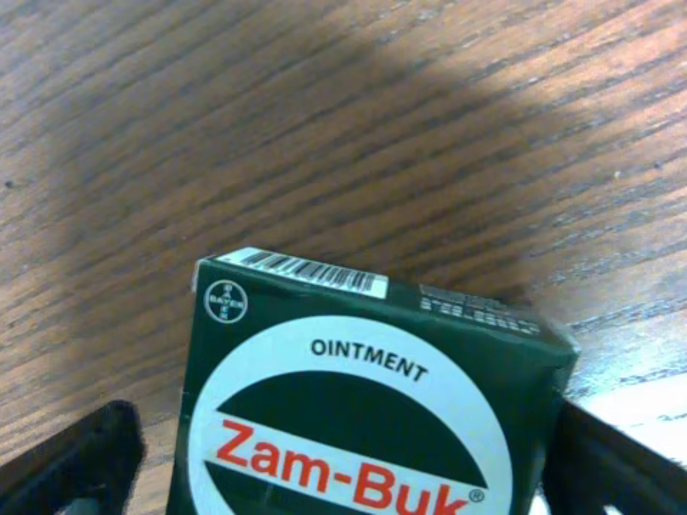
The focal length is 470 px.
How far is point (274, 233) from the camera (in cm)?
10.2
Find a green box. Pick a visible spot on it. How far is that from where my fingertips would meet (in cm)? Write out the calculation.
Where the fingertips would meet: pixel (322, 422), depth ≈ 9.5 cm
Green box: pixel (375, 384), depth ≈ 7.1 cm
Forward = object depth - fingertip depth = 7.1 - 9.5 = -2.4 cm
Right of the fingertips ≈ 0.8 cm
Down from the fingertips ≈ -1.4 cm
Straight-line distance = sqrt(forward^2 + right^2 + down^2) = sqrt((-2.4)^2 + 0.8^2 + (-1.4)^2) = 2.9 cm
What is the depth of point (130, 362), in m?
0.11
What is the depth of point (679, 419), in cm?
9.2
